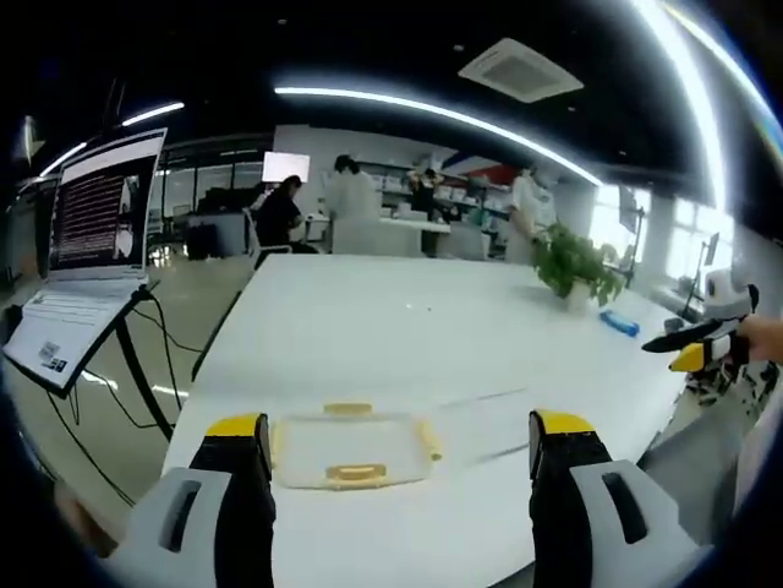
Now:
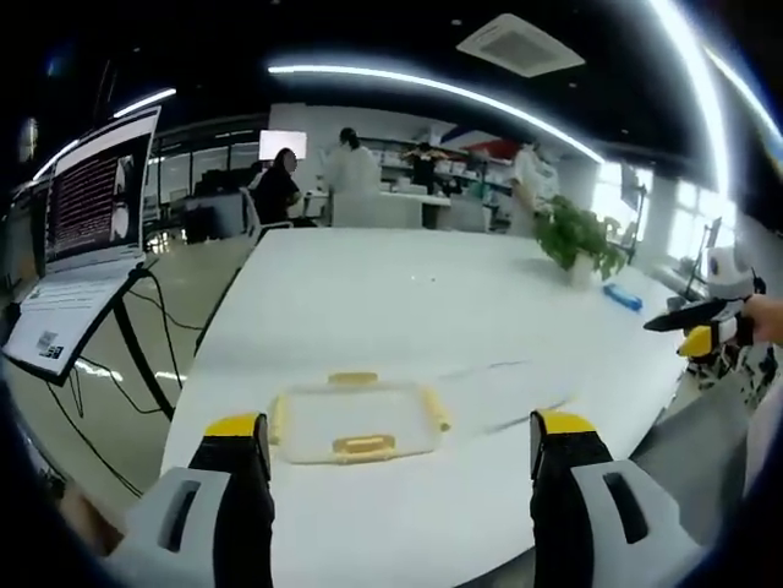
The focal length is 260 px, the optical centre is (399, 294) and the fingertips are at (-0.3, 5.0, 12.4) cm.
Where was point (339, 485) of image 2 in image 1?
[333, 509]
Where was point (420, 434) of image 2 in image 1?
[411, 463]
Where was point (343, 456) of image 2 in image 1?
[336, 482]
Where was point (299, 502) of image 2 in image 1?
[294, 523]
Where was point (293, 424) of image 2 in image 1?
[289, 451]
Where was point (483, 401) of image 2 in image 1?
[476, 431]
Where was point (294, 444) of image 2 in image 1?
[289, 469]
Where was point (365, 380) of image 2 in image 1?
[359, 411]
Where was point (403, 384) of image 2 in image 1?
[397, 414]
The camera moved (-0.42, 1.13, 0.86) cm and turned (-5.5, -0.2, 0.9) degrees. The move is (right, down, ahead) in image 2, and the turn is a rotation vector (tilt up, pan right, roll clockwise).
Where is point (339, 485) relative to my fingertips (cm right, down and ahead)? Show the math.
Match in image 1: (333, 509)
Lens distortion: too large to triangulate
Estimated depth ~ 19.1 cm
Right of the camera ~ -5.7 cm
Down from the camera ~ 18.0 cm
Offset = (right, down, depth) - fingertips = (-5.7, 18.0, 19.1) - (-0.3, 5.0, 12.4) = (-5.4, 13.0, 6.7) cm
Between the fingers? no
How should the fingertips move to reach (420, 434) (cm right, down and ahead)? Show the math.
Match in image 1: (411, 463)
Lens distortion: too large to triangulate
Estimated depth ~ 25.8 cm
Right of the camera ~ 2.3 cm
Down from the camera ~ 15.5 cm
Offset = (right, down, depth) - fingertips = (2.3, 15.5, 25.8) - (-0.3, 5.0, 12.4) = (2.6, 10.5, 13.4) cm
Between the fingers? no
